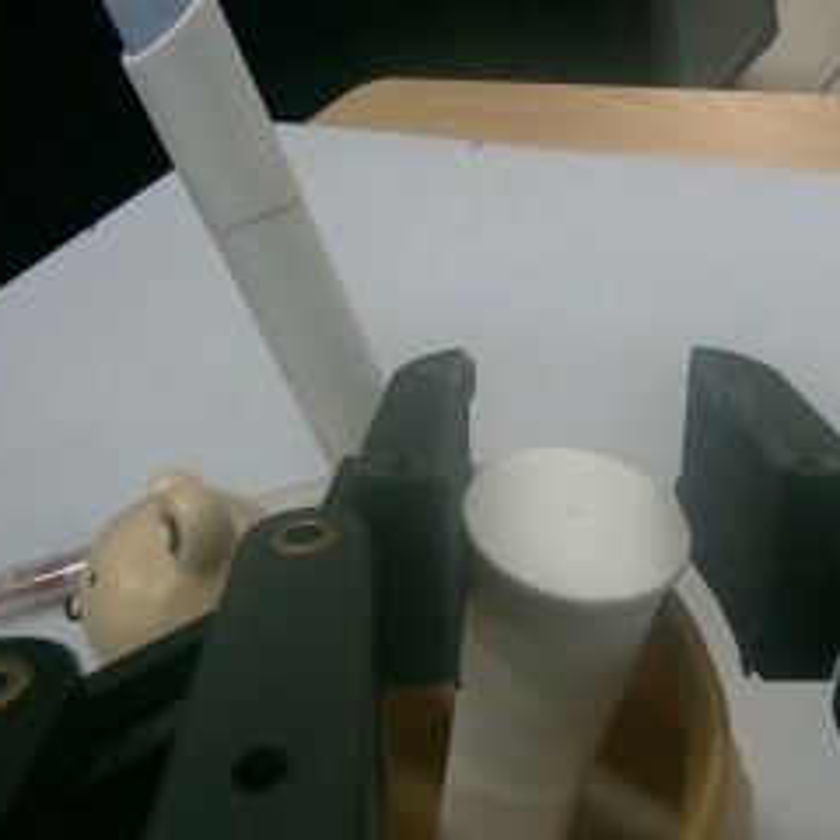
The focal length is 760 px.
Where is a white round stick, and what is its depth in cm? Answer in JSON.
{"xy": [572, 523], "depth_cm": 7.8}
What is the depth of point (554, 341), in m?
0.261
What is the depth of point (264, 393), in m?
0.282
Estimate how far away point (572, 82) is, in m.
1.333
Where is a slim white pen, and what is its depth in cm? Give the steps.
Position in the image: (183, 54)
Opposite edges: (213, 236), (303, 196)
Size in pixels = sqrt((303 - 213)^2 + (236 - 196)^2) = 98 px
Real size: about 1.2 cm
Distance from the camera = focal length * real size / size in pixels = 760 * 1.2 / 98 = 9.3 cm
